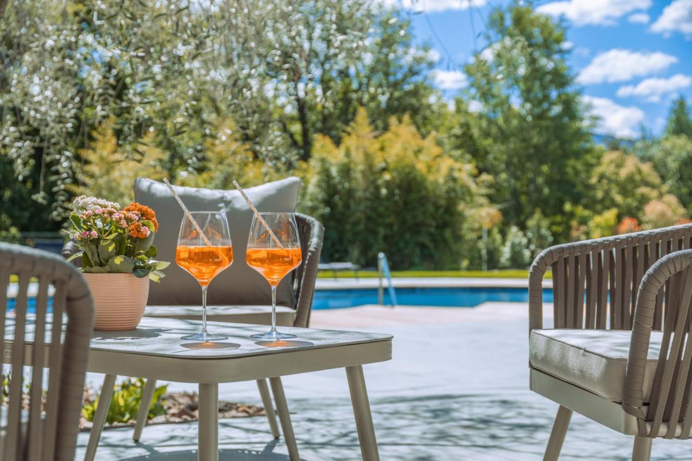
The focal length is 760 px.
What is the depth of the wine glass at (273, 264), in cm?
145.2
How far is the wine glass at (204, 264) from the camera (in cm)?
145.2
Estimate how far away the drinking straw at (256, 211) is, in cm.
144.4
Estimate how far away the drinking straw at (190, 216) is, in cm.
144.6
